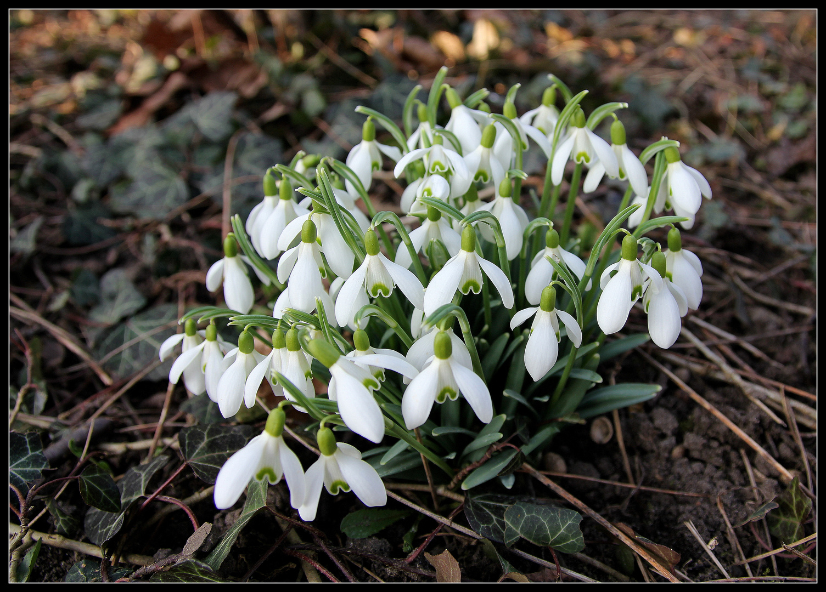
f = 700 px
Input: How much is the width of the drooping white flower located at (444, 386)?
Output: 0.022m
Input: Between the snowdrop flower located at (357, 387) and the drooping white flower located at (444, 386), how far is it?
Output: 0.025m
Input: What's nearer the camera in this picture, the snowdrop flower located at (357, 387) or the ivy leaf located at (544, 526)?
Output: the snowdrop flower
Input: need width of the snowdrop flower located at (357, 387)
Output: 0.021m
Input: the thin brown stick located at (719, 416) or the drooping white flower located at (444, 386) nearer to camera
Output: the drooping white flower
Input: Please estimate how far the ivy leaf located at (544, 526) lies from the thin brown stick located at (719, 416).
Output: 0.103m
